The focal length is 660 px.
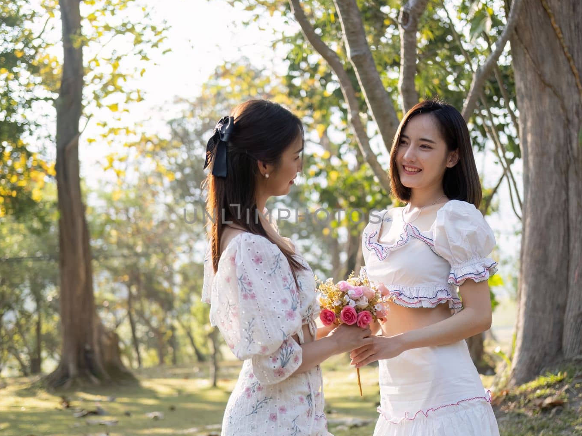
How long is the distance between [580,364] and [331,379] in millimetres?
3612

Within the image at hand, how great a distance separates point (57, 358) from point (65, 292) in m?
8.93

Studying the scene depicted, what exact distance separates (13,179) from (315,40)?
458 cm

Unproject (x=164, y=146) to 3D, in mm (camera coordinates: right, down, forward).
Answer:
(-1951, -1109, 10090)

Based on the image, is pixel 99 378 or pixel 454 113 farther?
pixel 99 378

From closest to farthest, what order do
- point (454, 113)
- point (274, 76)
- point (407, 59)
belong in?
point (454, 113) < point (407, 59) < point (274, 76)

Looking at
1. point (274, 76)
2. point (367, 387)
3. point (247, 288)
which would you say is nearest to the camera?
point (247, 288)

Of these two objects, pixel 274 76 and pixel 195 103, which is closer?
pixel 274 76

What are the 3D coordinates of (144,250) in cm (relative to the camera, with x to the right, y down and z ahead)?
(-335, 75, 1497)

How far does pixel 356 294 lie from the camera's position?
1796 mm

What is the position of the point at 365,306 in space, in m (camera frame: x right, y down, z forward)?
(0.21, 0.25, 1.81)

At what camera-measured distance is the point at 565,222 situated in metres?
3.86

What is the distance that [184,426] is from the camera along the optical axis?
465 cm

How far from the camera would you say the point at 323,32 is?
5.58m

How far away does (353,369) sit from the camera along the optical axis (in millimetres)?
7354

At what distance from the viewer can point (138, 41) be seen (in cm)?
639

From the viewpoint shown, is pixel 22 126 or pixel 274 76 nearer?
pixel 22 126

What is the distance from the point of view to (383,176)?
3.75m

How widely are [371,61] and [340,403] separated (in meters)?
3.01

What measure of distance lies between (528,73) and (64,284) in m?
5.27

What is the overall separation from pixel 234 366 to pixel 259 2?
529 cm

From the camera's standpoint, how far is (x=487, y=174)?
9957 millimetres

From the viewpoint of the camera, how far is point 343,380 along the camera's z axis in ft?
22.3
